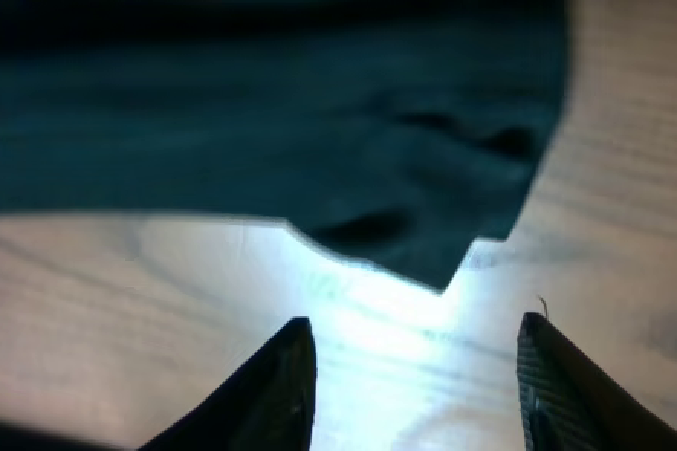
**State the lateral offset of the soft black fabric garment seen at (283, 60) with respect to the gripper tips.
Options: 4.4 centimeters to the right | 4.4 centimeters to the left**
4.4 centimeters to the left

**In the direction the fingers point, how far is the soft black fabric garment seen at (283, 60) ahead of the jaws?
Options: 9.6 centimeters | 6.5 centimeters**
9.6 centimeters

